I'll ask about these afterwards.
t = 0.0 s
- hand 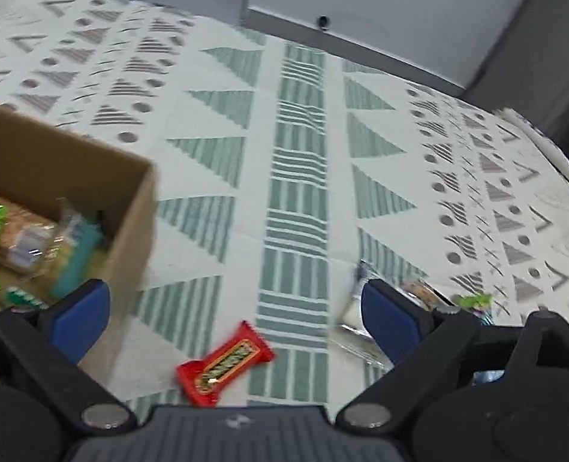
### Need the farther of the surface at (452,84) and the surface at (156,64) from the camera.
the surface at (452,84)

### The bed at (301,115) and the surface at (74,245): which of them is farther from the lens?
the bed at (301,115)

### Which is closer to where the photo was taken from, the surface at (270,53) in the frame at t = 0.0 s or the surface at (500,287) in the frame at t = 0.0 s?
the surface at (500,287) in the frame at t = 0.0 s

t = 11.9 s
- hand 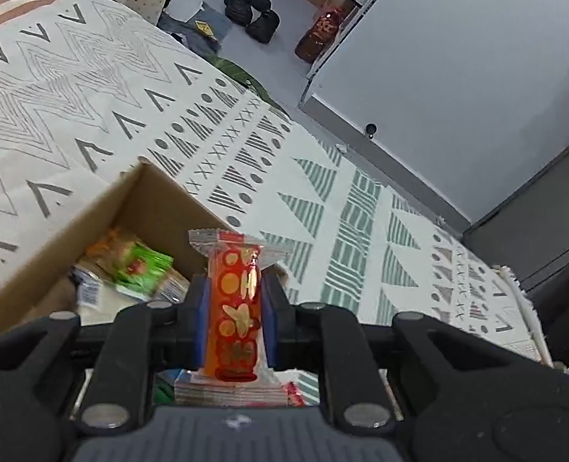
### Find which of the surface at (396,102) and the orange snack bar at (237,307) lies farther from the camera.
the surface at (396,102)

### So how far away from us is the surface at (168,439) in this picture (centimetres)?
5.9 centimeters

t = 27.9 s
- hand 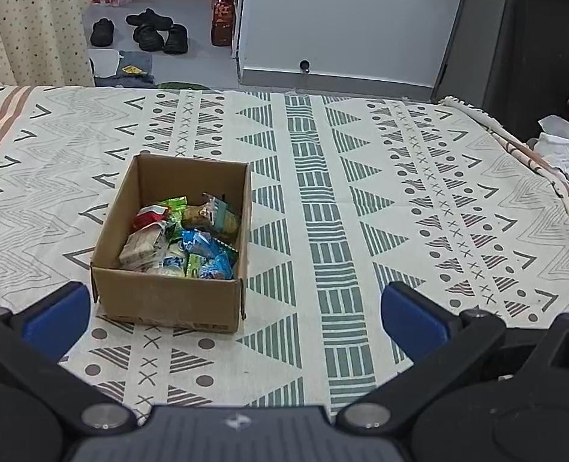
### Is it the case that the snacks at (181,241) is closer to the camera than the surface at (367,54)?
yes

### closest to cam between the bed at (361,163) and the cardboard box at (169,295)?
the cardboard box

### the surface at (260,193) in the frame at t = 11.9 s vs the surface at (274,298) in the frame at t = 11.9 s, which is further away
the surface at (260,193) in the frame at t = 11.9 s

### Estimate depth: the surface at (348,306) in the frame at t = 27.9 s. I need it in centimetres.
54.5 centimeters

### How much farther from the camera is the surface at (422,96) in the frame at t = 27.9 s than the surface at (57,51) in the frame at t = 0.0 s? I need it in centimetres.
157.4 centimeters

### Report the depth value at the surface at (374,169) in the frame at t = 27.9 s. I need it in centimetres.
76.2 centimeters

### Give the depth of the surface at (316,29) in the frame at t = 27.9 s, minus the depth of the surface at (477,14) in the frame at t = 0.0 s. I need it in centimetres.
36.0 centimeters

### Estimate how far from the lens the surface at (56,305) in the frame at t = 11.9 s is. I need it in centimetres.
32.1 centimeters

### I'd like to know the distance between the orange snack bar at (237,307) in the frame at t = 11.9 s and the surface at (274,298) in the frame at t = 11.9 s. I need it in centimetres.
2.0 centimeters

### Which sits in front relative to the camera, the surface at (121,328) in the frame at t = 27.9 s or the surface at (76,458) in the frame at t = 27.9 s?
the surface at (76,458) in the frame at t = 27.9 s

